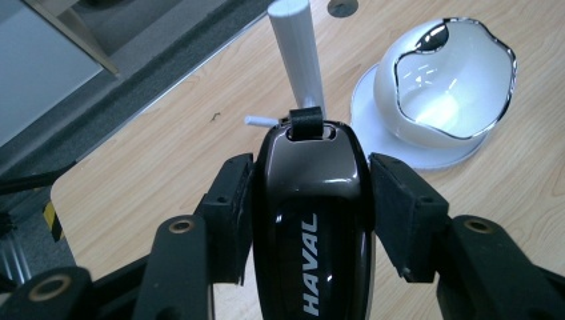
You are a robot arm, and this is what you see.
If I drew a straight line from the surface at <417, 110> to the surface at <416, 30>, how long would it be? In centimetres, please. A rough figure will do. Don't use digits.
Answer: ten centimetres
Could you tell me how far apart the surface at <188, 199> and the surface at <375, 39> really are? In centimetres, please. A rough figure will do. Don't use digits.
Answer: thirty-six centimetres
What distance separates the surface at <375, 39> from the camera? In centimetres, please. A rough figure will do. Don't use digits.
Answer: forty-three centimetres
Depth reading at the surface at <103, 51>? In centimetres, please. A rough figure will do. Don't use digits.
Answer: one hundred forty-five centimetres
